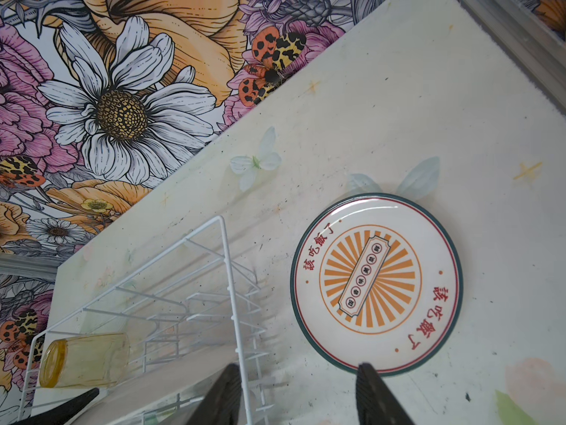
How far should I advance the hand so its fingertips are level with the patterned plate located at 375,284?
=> 6.1 inches.
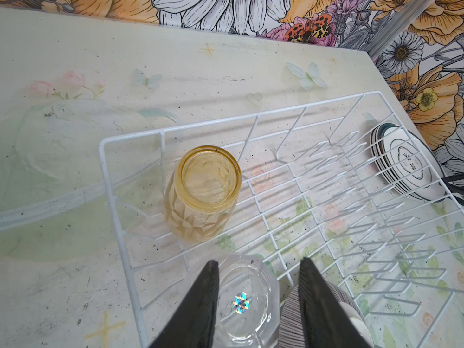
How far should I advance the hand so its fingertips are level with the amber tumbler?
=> 3.8 inches.
